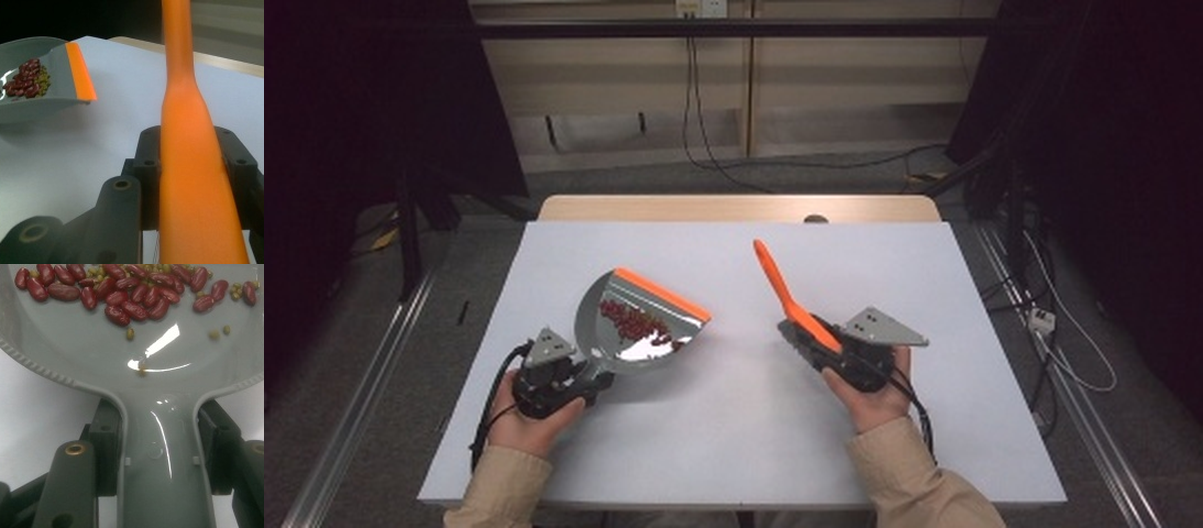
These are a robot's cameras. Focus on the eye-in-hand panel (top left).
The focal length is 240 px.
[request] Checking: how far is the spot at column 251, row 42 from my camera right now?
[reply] approximately 125.5 centimeters
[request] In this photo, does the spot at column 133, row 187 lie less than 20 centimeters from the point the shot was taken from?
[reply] yes
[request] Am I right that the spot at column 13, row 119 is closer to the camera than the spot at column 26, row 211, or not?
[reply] no
